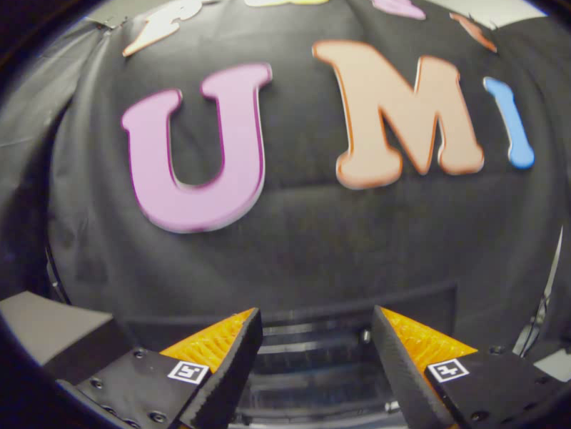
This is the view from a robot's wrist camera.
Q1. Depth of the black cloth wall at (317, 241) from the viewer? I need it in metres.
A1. 0.367 m.

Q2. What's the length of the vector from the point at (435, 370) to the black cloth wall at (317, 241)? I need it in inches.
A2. 12.4 in.

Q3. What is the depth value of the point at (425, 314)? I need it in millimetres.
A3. 175 mm.

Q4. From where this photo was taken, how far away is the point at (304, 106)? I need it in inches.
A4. 13.5 in.

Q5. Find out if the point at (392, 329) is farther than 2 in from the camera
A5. Yes.

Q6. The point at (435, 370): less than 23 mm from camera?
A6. No.

